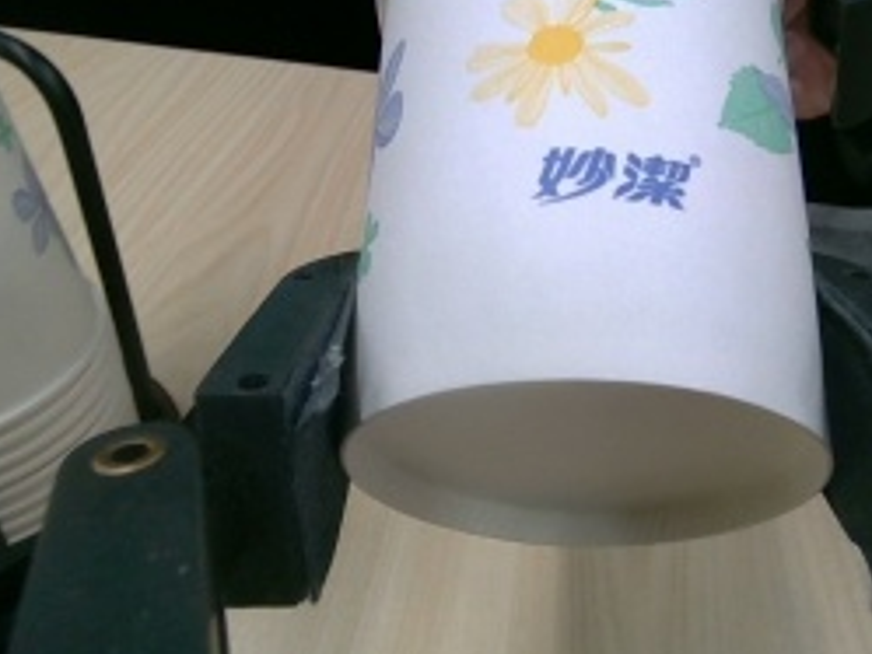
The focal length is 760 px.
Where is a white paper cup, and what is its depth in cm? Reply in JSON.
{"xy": [590, 340], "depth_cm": 5.9}
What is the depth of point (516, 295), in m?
0.06
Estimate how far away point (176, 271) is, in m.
0.32
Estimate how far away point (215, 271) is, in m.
0.32
